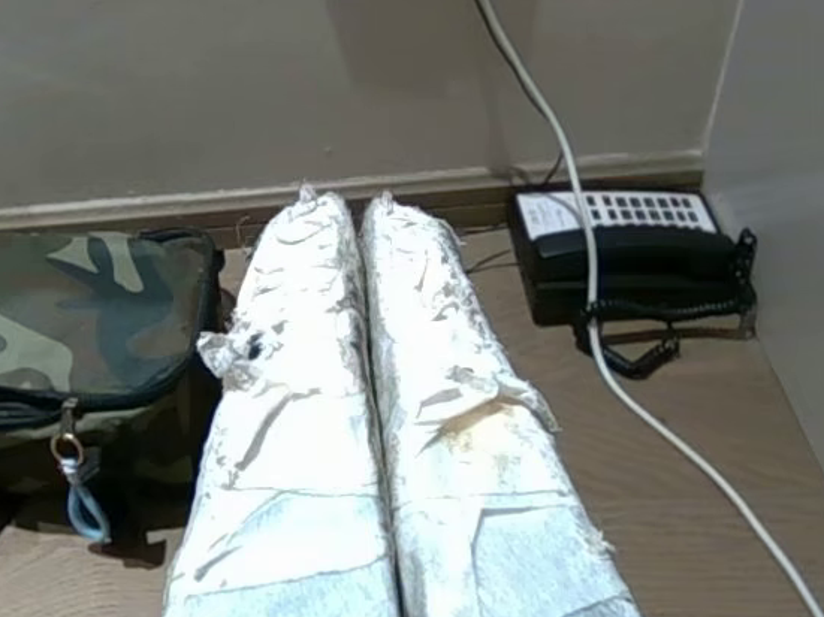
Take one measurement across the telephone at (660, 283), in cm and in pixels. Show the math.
Real size ≈ 21.7 cm
Opposite edges: (524, 283), (751, 283)
Size in pixels = 751 − 524 = 227 px
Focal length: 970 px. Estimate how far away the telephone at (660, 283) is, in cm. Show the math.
Distance = focal length × real size / size in pixels = 970 × 21.7 / 227 = 92.7 cm
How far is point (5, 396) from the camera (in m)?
0.778
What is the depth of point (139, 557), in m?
0.844
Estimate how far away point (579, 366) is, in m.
0.944
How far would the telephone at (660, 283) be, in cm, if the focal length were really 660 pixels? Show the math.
Distance = focal length × real size / size in pixels = 660 × 21.7 / 227 = 63.1 cm
